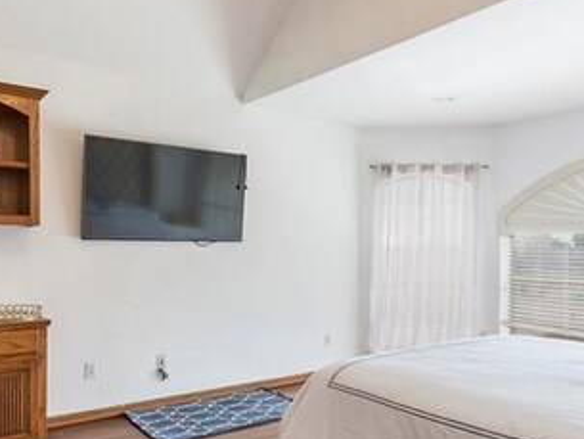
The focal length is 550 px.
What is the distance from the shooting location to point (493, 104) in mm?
4342

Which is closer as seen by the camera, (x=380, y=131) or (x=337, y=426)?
(x=337, y=426)

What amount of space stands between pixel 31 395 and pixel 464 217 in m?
3.75

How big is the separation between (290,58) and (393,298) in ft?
8.00

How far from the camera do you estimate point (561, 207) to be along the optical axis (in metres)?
4.47

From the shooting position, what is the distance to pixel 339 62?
364cm

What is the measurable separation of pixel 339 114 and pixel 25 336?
121 inches

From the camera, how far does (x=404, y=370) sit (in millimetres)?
2114

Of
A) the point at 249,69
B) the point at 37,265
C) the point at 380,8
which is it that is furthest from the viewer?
the point at 249,69

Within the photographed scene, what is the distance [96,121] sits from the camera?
4.21 meters

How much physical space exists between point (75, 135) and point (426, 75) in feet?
8.17

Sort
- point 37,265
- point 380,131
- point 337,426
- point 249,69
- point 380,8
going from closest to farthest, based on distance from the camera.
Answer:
1. point 337,426
2. point 380,8
3. point 37,265
4. point 249,69
5. point 380,131

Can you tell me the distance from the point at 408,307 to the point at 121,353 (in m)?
2.59

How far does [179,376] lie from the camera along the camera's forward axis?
4.42 meters

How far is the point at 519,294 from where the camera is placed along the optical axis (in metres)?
4.84

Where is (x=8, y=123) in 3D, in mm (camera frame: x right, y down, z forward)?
(-1851, -616, 3944)

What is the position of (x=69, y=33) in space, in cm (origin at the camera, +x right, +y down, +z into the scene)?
(-144, -122, 395)

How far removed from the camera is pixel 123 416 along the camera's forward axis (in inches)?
160

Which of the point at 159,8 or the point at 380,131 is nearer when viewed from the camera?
the point at 159,8

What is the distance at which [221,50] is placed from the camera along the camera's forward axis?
14.5 feet

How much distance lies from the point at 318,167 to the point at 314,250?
31.1 inches

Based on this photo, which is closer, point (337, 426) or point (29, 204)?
point (337, 426)

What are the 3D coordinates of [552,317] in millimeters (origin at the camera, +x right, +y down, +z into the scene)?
(2323, 869, 4554)
